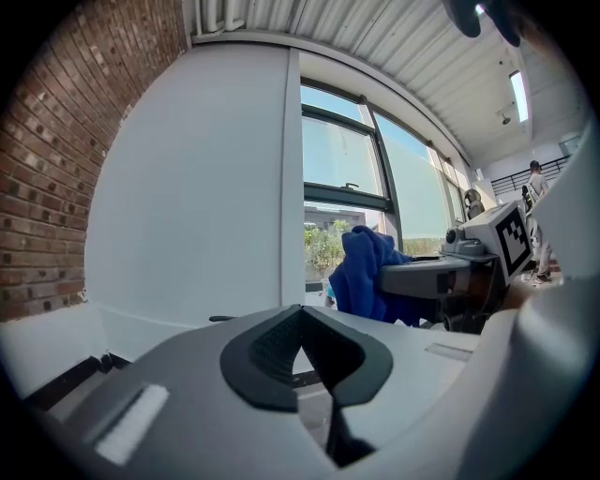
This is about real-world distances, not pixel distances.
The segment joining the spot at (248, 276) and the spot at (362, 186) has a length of 109.4 centimetres.
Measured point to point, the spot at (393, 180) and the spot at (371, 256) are 139.0 centimetres apart.
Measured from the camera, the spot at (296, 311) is 10.1 centimetres away.
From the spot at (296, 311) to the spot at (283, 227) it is 44.7 centimetres.
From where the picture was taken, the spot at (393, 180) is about 111.7 centimetres away.
